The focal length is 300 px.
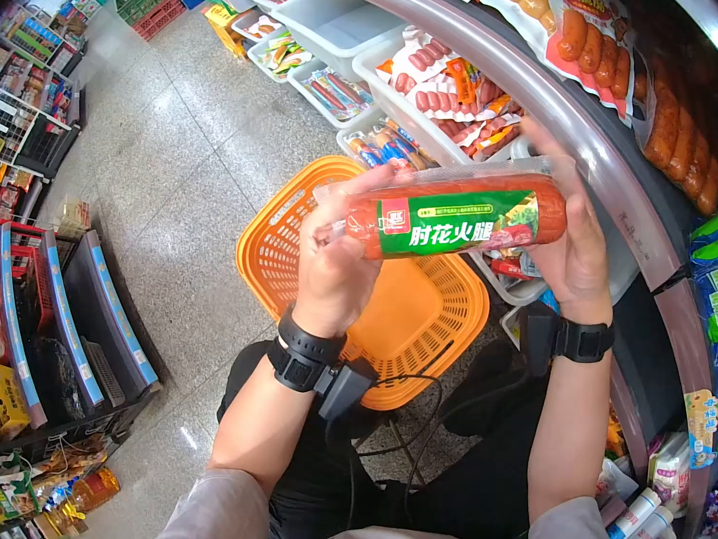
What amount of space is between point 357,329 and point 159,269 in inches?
28.30

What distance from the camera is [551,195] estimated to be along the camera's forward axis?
0.494ft

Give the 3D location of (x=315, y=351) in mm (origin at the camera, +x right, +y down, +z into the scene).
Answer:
(-37, 70, 247)

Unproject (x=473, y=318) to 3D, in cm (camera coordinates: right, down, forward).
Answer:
(20.4, 8.5, 49.4)

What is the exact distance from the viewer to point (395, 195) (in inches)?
6.94

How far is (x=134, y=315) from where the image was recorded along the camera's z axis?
852 mm

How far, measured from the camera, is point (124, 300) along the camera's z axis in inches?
33.66

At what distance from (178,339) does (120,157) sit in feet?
2.979

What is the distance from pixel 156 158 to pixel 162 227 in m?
0.316

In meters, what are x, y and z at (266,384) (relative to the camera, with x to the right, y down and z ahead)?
(-0.086, 0.106, 0.251)

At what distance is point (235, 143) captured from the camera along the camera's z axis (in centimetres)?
87.3

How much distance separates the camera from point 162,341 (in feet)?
2.755

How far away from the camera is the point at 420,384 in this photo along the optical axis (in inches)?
19.21

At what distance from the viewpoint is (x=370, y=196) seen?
18.1 cm

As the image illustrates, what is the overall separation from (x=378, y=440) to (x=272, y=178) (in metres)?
0.825

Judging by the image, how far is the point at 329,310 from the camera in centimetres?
21.8

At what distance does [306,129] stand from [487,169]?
0.801 m

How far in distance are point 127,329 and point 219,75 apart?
1.030 metres
